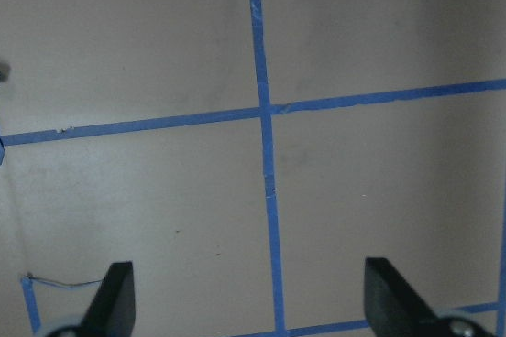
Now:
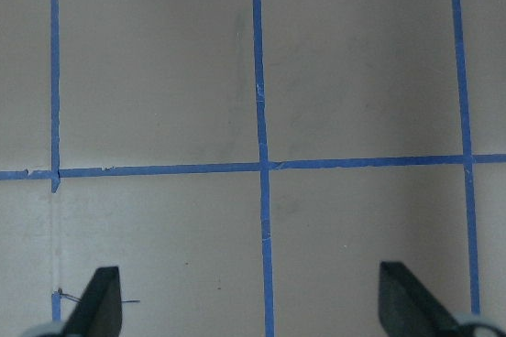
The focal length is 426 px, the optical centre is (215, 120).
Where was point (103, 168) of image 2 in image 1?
[58, 131]
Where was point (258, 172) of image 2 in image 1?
[257, 119]
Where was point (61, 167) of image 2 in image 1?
[3, 133]
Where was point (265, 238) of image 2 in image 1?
[269, 196]
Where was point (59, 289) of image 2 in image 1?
[28, 274]
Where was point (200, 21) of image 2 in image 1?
out of view
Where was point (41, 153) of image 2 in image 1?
out of view
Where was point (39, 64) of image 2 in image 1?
out of view
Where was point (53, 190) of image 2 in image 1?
out of view
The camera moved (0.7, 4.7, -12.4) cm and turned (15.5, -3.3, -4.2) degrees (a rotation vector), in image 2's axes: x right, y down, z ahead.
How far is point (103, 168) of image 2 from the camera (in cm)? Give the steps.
In image 1: (58, 131)
Lens distortion: small
Without the rotation = (58, 131) rotated by (-15.5, 3.3, 4.2) degrees = (75, 237)
Disparity in y = 237 - 168 = 69 px
Pixels from centre = 237 - 120 = 117 px
Depth = (focal length * move down - pixels from centre * move ahead) / disparity = (426 * 4.7 - 117 * (-12.4)) / 69 = (2002.2 - (-1450.8)) / 69 = 3453 / 69 = 50.0 cm
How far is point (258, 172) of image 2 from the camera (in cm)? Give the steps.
In image 1: (257, 119)
Lens distortion: small
Without the rotation = (257, 119) rotated by (-15.5, 3.3, 4.2) degrees = (280, 242)
Disparity in y = 242 - 172 = 70 px
Pixels from centre = 242 - 120 = 122 px
Depth = (focal length * move down - pixels from centre * move ahead) / disparity = (426 * 4.7 - 122 * (-12.4)) / 70 = (2002.2 - (-1512.8)) / 70 = 3515 / 70 = 50.2 cm
